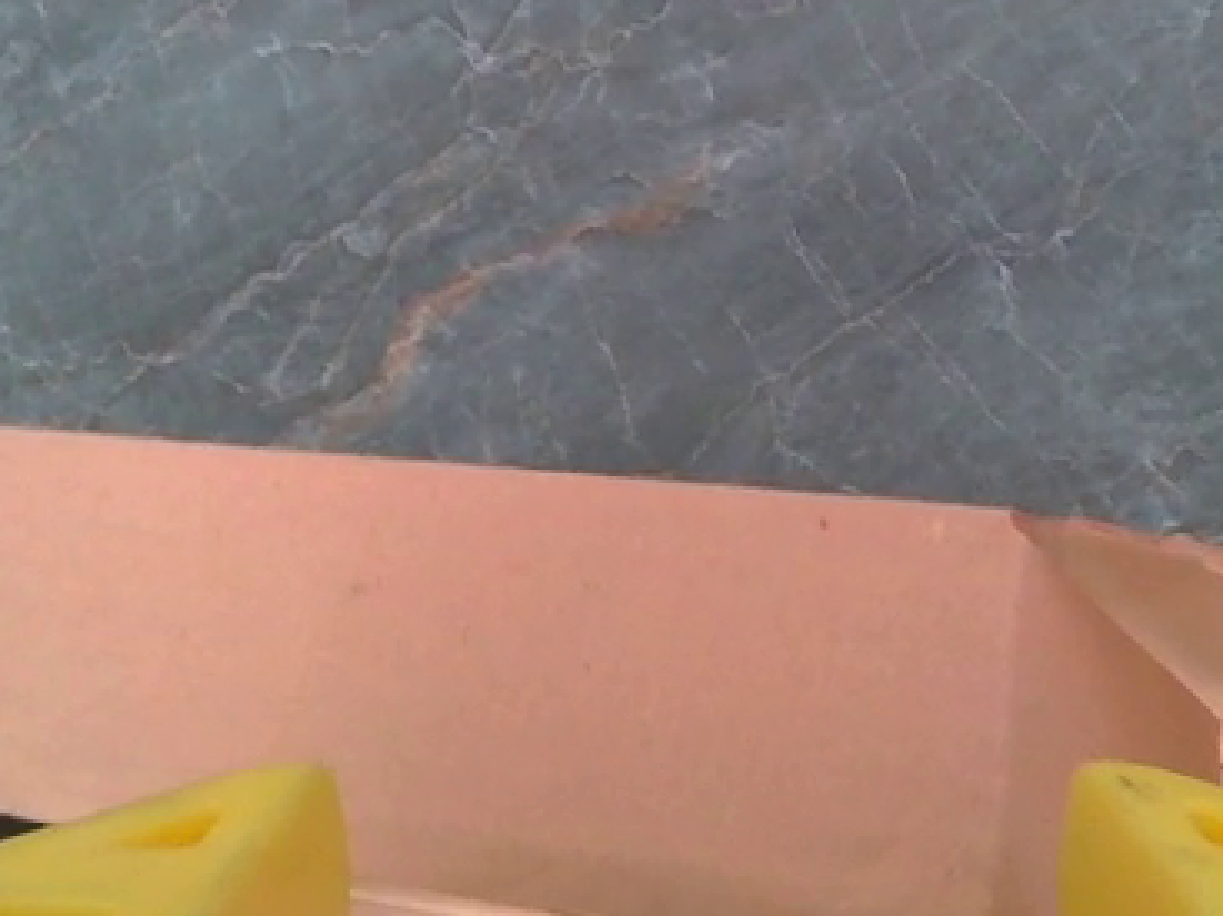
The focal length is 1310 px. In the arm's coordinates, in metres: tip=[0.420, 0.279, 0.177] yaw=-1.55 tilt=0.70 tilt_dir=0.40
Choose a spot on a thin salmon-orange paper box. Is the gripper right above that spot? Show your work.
Thin salmon-orange paper box: pixel (701, 761)
Spot straight below the gripper: (753, 792)
Offset right in the image ~ -0.005 m
Offset up in the image ~ 0.002 m
Image right, in the arm's axes = (cos(yaw), sin(yaw)) = (cos(-1.55), sin(-1.55)) = (0.021, -1.000)
Image up, in the arm's axes = (-sin(yaw), cos(yaw)) = (1.000, 0.021)
Move = offset right * image right + offset up * image up = -0.005 * (0.021, -1.000) + 0.002 * (1.000, 0.021) = (0.002, 0.005) m
New position = tip + move = (0.420, 0.279) + (0.002, 0.005) = (0.422, 0.284) m
Distance to move = sqrt(0.002**2 + 0.005**2) = 0.005 m
Lined up (within 0.02 m)? 0.005 < 0.02, so yes
